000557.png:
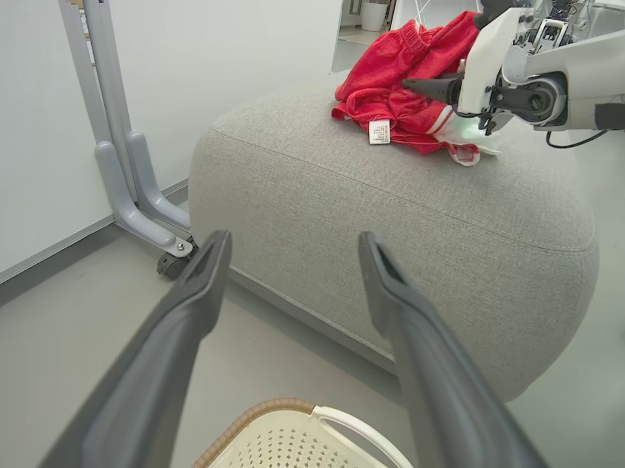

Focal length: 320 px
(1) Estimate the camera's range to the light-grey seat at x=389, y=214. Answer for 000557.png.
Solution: ~39.2 cm
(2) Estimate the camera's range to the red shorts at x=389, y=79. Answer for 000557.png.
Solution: ~43.2 cm
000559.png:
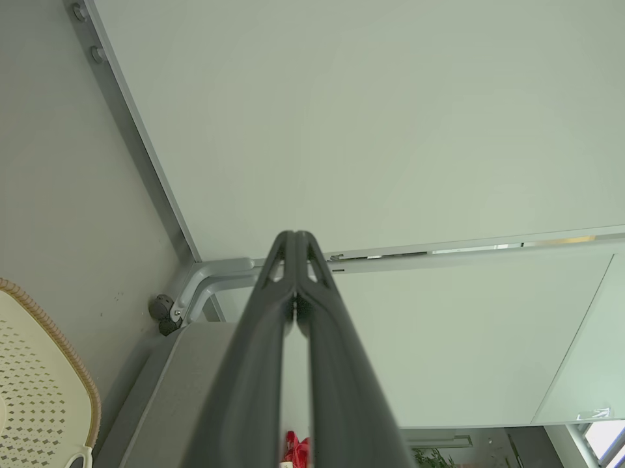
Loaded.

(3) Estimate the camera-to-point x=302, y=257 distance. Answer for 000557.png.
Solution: ~46.3 cm
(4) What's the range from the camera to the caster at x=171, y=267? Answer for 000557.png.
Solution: ~66.1 cm
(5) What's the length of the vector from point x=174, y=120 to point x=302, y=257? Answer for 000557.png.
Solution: ~53.8 cm
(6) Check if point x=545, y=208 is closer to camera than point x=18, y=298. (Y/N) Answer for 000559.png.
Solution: N
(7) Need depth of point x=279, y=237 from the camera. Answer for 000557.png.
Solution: ~46.9 cm
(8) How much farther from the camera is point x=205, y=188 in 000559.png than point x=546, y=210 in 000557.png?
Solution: 47.8 cm
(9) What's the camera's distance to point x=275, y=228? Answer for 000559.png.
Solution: ~89.7 cm
